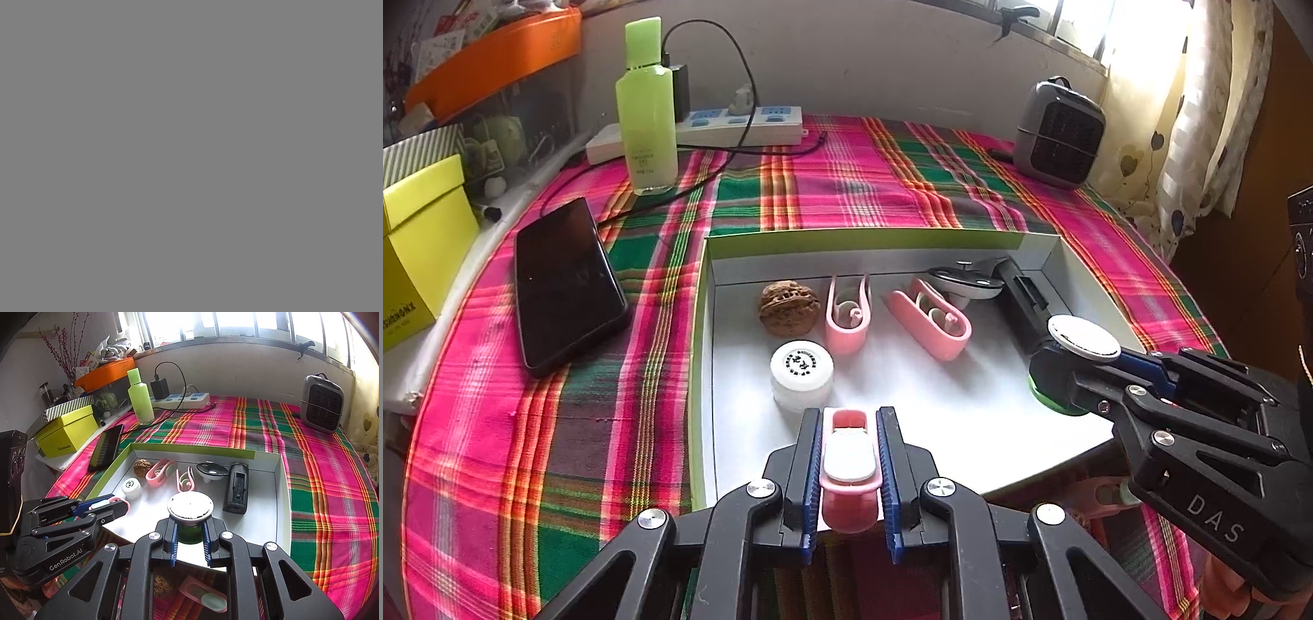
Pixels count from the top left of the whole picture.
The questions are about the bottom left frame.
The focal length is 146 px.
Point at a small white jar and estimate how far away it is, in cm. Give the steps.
Pixel: (131, 487)
Endpoints: (126, 479), (137, 499)
Size in the image = sqrt((137 - 126)^2 + (499 - 479)^2) = 23 px
True size ≈ 3.2 cm
Depth = focal length * true size / size in the image = 146 * 3.2 / 23 = 20.3 cm
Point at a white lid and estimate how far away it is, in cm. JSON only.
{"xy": [190, 505], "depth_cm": 10.5}
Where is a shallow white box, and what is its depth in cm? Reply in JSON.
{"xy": [281, 477], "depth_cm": 15.0}
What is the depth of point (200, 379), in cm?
48.6
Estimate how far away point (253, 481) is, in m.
0.183
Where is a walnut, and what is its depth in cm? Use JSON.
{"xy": [142, 465], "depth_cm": 20.9}
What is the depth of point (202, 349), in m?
0.395
